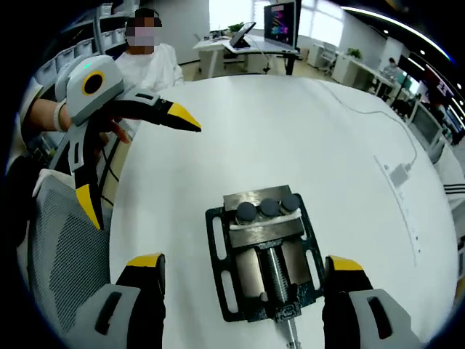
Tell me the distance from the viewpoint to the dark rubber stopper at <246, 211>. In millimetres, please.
139 millimetres

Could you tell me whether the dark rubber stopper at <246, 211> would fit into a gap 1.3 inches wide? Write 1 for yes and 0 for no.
1

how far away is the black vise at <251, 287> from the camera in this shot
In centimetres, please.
13.4 centimetres

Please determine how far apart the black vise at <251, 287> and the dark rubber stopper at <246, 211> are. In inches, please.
3.2 inches

